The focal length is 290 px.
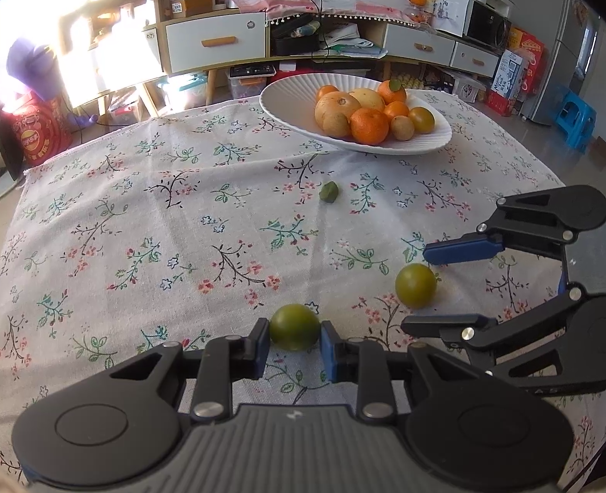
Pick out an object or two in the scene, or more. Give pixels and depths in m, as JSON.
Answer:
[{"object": "green fruit", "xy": [294, 326], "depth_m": 0.146}, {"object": "flowered tablecloth", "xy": [156, 235], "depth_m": 0.205}]

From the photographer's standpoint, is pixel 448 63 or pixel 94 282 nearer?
pixel 94 282

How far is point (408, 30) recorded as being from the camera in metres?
0.976

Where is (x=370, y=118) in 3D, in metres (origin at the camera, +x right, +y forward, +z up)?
(0.063, 0.242, 0.118)

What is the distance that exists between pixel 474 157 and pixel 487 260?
18.0 cm

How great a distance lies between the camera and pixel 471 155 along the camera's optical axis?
31.4 cm

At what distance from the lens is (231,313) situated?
0.171 metres

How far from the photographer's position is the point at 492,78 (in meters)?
1.332

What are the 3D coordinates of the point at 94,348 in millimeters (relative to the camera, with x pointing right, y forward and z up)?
(-136, 142, -65)

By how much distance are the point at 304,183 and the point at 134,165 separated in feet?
0.605

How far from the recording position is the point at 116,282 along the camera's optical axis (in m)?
0.175

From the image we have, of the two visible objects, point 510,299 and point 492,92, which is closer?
point 510,299

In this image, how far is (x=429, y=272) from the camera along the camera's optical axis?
173 mm

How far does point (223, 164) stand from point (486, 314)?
0.266m

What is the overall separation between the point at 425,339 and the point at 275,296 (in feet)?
0.332

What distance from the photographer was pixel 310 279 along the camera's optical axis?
19.1 centimetres

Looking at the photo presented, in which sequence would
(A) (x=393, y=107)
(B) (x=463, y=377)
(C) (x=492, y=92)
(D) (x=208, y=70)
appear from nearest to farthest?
(B) (x=463, y=377), (A) (x=393, y=107), (D) (x=208, y=70), (C) (x=492, y=92)

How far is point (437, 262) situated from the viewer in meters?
0.184
